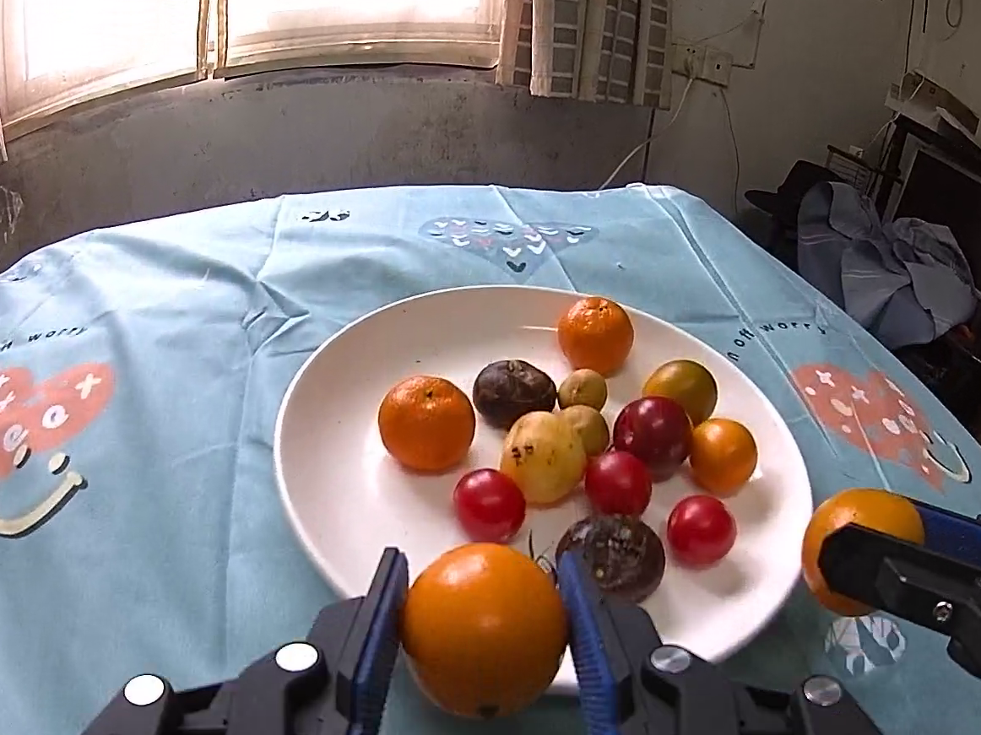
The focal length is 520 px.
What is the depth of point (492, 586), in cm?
9.9
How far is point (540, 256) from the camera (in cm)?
40.0
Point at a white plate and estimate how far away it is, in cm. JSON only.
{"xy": [352, 504], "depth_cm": 21.6}
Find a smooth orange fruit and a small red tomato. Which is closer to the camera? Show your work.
Smooth orange fruit: at (483, 614), depth ~ 9.5 cm
Small red tomato: at (488, 499), depth ~ 20.3 cm
Comparison: 9.5 < 20.3
Answer: smooth orange fruit
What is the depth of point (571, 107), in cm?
91.1
